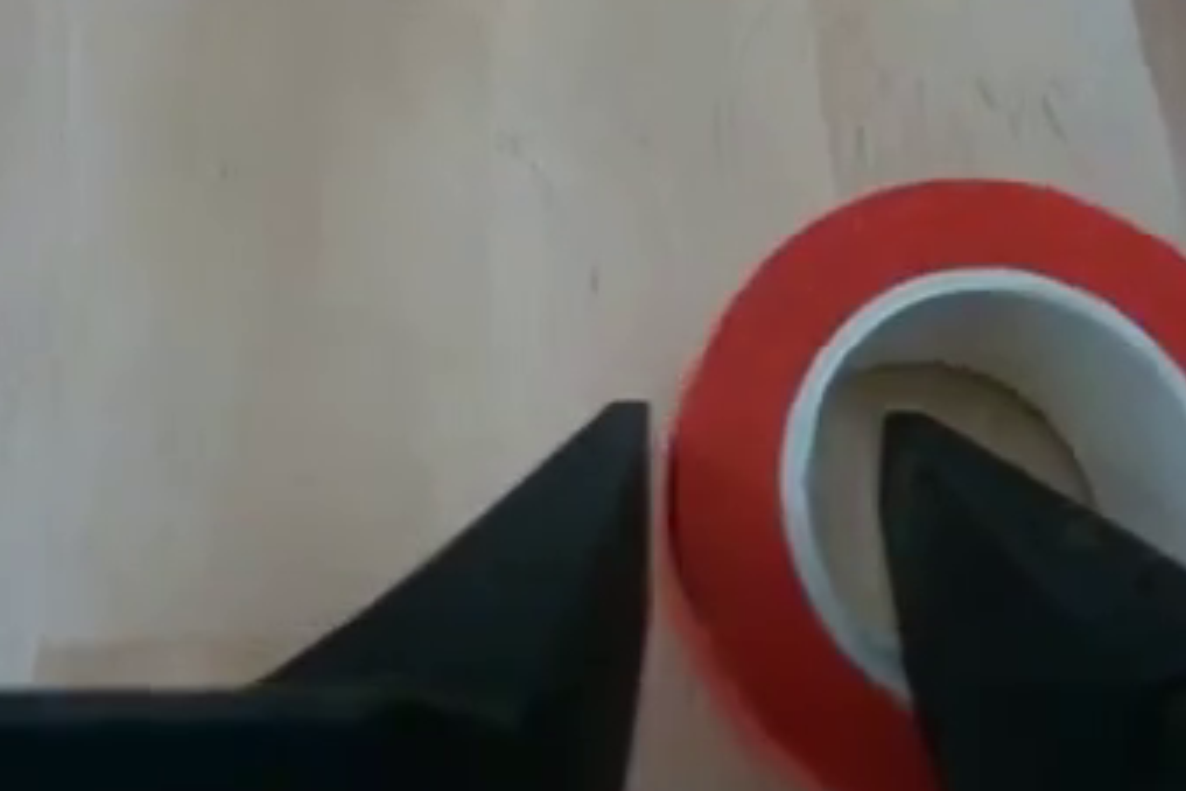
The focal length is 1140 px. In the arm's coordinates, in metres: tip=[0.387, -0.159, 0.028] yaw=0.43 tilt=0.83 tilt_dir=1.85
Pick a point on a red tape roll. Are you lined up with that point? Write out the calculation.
Red tape roll: pixel (984, 278)
Going straight down, the gripper lands at: (769, 455)
Offset right in the image ≈ 0.019 m
Offset up in the image ≈ 0.015 m
Image right, in the arm's axes = (cos(yaw), sin(yaw)) = (cos(0.43), sin(0.43)) = (0.909, 0.417)
Image up, in the arm's axes = (-sin(yaw), cos(yaw)) = (-0.417, 0.909)
Move = offset right × image right + offset up × image up = 0.019 × (0.909, 0.417) + 0.015 × (-0.417, 0.909) = (0.011, 0.022) m
Target = tip + move = (0.387, -0.159) + (0.011, 0.022) = (0.398, -0.137) m
Distance to move = √(0.011² + 0.022²) = 0.025 m
Lined up (within 0.02 m)? 0.025 ≥ 0.02, so no
